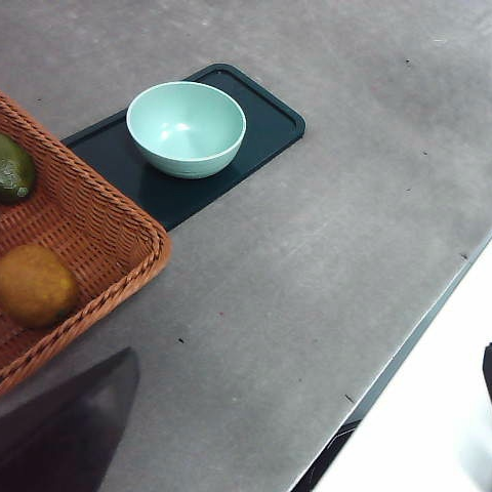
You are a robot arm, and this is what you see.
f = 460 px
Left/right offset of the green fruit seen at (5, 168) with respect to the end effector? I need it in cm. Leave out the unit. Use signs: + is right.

-27.5

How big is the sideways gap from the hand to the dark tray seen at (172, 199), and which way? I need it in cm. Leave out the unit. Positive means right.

-15.1

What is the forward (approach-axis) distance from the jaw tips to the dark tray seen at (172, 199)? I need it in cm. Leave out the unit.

37.8

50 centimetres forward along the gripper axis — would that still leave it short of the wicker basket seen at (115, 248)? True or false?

false

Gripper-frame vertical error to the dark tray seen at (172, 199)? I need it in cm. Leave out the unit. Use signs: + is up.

-5.6

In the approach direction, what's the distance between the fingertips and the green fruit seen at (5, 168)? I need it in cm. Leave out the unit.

30.8

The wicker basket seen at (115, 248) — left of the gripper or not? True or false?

true

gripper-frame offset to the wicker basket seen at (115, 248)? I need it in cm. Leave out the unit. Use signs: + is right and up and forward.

-18.4, -8.2, 29.9

